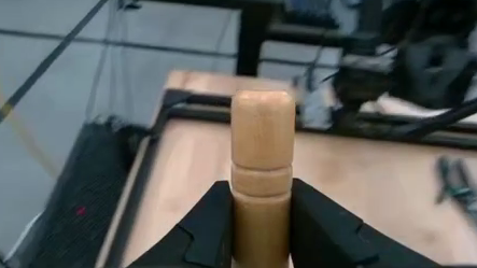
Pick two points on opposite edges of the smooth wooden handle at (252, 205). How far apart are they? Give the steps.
Physical size ≈ 1.4 cm
Endpoints: (233, 205), (288, 206)
Size in the image = √((288 - 233)² + (206 - 205)²) = 55 px
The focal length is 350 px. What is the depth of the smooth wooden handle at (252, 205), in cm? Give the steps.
Depth = focal length · physical size / size in the image = 350 · 1.4 / 55 = 8.9 cm
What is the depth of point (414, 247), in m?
0.531
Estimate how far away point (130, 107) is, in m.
2.090
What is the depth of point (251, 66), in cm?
102.6
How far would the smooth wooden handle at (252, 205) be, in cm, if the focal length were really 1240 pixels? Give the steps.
Depth = focal length · physical size / size in the image = 1240 · 1.4 / 55 = 31.6 cm
